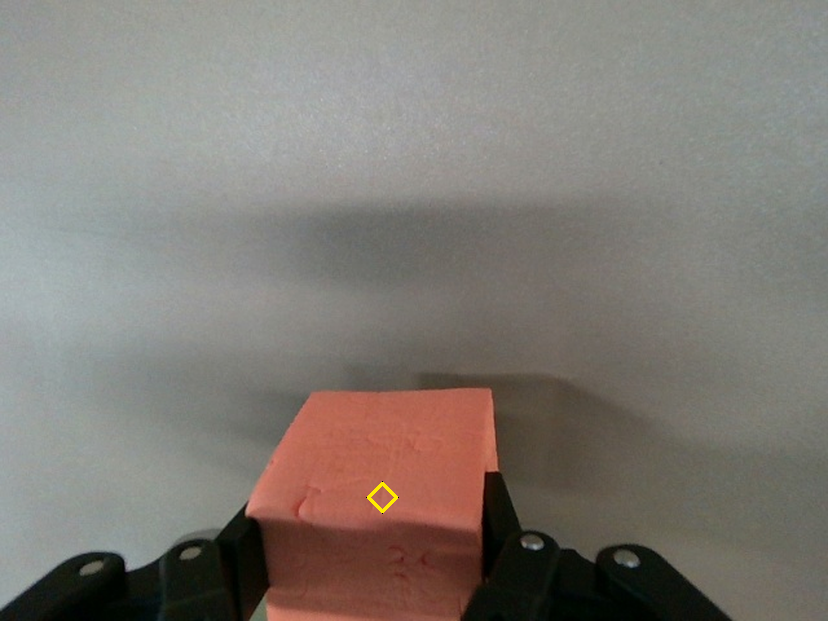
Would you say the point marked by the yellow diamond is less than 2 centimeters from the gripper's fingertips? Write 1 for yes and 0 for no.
0
